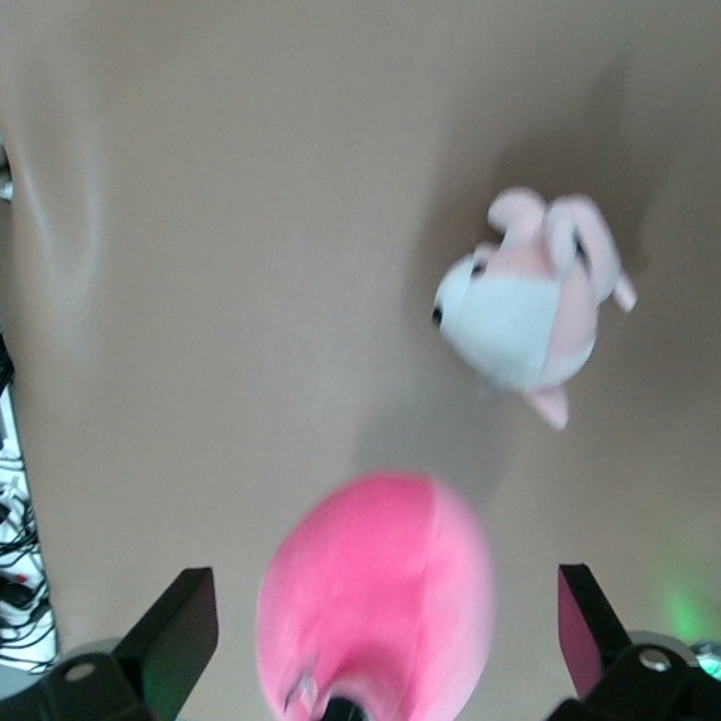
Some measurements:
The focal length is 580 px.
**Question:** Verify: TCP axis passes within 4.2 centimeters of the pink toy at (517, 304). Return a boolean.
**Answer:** False

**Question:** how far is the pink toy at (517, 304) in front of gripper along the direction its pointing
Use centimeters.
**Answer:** 22.2 centimeters

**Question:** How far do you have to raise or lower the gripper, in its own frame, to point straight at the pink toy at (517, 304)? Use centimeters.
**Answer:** Up: 7.2 centimeters

